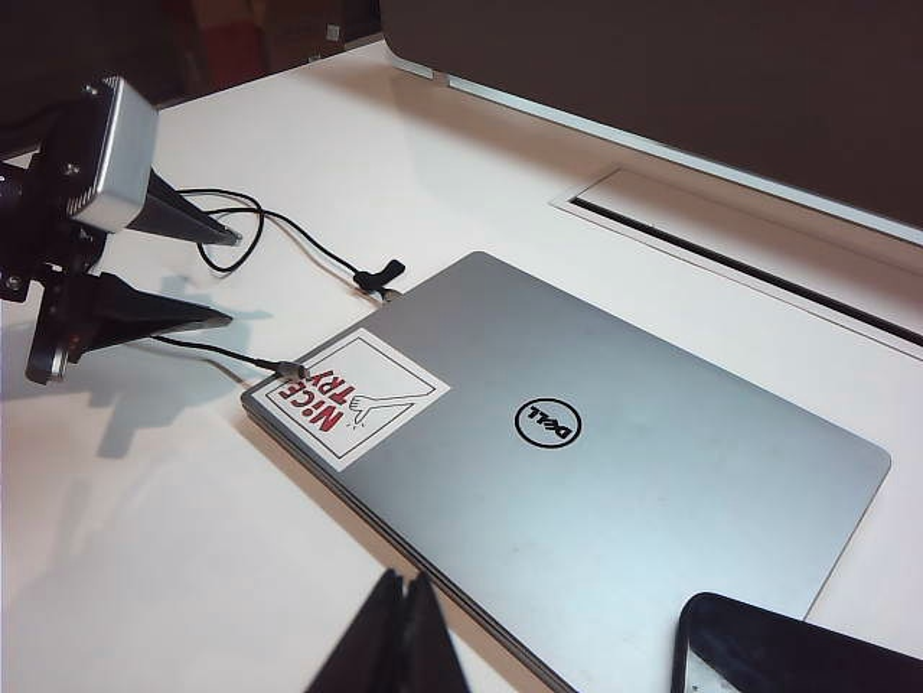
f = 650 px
[request] Robot self-check: advance 200 millimeters in gripper direction; still short of the phone at [793, 651]? Return JSON.
[reply] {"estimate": false}
[request] Report the horizontal and vertical correction that brings the gripper in line with the phone at [793, 651]. (in mm) Roughly is fine. Return JSON. Count right and up as positive.
[reply] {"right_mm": 146, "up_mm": -179}
